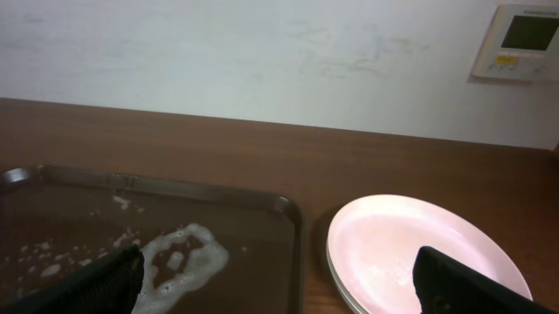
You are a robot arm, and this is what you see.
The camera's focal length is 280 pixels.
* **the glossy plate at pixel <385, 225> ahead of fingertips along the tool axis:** 215 millimetres
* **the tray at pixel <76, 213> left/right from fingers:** 245 millimetres left
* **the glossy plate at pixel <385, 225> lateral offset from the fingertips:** 135 millimetres right
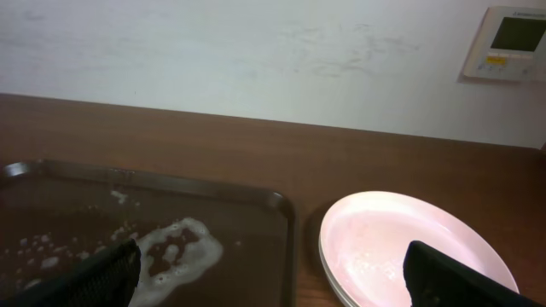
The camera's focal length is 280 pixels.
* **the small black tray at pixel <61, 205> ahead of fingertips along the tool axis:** 211 millimetres
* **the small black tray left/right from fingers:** 263 millimetres left
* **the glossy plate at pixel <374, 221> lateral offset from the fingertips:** 131 millimetres right
